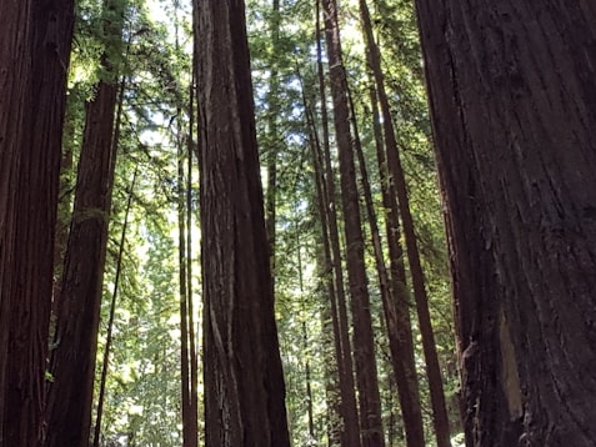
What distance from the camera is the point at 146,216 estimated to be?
992 centimetres

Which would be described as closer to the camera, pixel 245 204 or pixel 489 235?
pixel 489 235

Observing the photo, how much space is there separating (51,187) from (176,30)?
7.23 meters

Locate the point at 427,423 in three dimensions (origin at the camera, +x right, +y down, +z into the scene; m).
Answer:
(3.12, 4.98, 17.29)

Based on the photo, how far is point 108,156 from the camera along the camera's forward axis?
27.7ft

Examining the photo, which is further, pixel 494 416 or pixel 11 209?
pixel 11 209

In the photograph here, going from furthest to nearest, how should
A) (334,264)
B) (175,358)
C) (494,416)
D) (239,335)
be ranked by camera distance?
(175,358) > (334,264) > (239,335) > (494,416)

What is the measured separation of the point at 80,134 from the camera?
9540mm

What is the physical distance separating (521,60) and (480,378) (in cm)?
141

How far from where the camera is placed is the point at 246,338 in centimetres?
367

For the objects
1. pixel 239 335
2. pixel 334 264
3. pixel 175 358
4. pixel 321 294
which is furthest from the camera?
pixel 175 358

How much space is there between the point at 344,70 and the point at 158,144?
3.04m

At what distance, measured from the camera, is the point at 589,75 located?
10.0 ft

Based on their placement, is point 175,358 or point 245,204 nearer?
point 245,204

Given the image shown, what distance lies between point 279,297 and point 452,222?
9.23 m

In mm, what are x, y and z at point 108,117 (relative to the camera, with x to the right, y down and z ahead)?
(-2595, -1441, 8539)

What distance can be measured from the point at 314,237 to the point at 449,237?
10.7m

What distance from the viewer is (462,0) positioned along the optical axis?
3.29 meters

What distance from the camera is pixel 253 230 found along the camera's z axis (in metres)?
3.89

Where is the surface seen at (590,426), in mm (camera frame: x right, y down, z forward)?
(991, 698, 2493)

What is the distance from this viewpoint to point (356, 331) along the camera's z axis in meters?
8.96

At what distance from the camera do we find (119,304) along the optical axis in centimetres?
1088

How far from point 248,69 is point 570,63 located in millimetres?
2012
